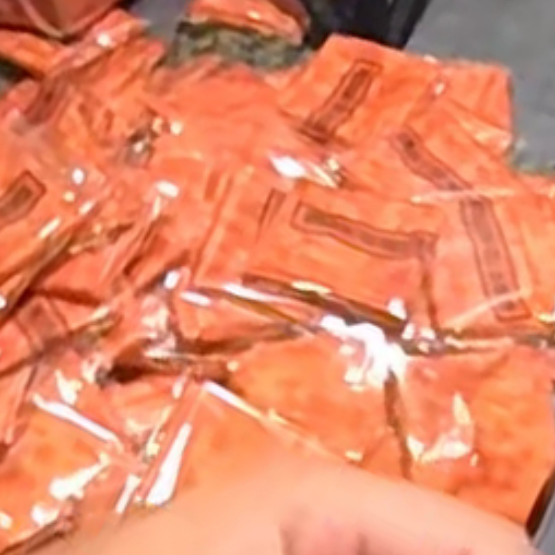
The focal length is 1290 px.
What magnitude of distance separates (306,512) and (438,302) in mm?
733

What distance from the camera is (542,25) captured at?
3.978 feet

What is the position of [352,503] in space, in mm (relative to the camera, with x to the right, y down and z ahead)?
(13, 39, 225)

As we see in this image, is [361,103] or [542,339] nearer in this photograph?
[542,339]

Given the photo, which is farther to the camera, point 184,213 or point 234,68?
point 234,68

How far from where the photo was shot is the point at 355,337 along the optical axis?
93.8cm

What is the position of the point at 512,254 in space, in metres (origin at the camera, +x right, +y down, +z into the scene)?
(0.182, -0.017, 0.992)

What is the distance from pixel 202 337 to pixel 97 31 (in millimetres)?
450

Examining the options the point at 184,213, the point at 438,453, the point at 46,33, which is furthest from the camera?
the point at 46,33

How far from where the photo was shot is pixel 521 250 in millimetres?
996

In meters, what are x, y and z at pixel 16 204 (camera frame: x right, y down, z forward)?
(-0.181, -0.052, 0.917)

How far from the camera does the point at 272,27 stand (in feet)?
4.056

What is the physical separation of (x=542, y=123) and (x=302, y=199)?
0.839 ft

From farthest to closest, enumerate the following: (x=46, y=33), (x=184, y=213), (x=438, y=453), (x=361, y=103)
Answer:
(x=46, y=33), (x=361, y=103), (x=184, y=213), (x=438, y=453)

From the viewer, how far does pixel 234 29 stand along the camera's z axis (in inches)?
48.85

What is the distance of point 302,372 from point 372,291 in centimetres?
7.8

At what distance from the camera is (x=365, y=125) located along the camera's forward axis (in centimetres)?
109.8

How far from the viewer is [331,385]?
92.9cm

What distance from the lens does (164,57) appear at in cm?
123.5

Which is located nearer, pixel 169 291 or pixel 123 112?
pixel 169 291

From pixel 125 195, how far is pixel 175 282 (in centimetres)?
7.3

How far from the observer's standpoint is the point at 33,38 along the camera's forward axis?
49.00 inches

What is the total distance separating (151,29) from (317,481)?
1.085 metres
